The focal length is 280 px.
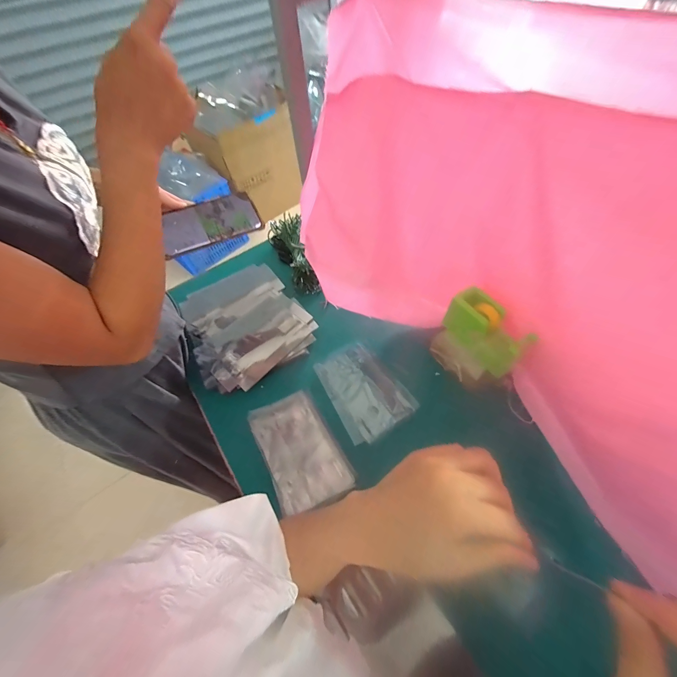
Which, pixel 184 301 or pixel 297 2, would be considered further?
pixel 184 301

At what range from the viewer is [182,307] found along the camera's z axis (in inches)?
24.52

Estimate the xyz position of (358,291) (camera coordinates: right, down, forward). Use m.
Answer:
(0.041, -0.094, 0.574)

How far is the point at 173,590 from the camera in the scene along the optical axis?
0.201 meters

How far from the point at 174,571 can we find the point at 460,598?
368mm

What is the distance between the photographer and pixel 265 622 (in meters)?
0.208

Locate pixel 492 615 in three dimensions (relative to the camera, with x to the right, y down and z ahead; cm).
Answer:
(18.7, 33.6, 34.5)

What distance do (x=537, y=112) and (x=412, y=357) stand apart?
1.282 ft

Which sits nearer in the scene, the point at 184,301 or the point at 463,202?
the point at 463,202

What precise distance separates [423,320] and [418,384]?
121mm

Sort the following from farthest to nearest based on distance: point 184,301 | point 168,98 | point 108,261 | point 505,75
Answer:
1. point 184,301
2. point 505,75
3. point 108,261
4. point 168,98

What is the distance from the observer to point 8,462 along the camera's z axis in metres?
1.285

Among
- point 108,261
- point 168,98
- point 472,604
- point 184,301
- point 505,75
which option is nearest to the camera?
point 168,98

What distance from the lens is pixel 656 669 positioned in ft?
0.490

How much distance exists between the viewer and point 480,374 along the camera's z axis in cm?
45.7

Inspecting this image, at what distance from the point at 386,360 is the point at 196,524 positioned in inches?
14.79

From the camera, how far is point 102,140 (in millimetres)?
258

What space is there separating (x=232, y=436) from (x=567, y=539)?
20.66 inches

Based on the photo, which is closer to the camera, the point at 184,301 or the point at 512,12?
the point at 512,12

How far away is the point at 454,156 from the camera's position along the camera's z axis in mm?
446

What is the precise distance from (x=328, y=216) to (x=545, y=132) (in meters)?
0.355

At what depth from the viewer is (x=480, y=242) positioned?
466 mm

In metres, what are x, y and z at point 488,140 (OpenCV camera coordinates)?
(0.219, -0.291, 0.416)
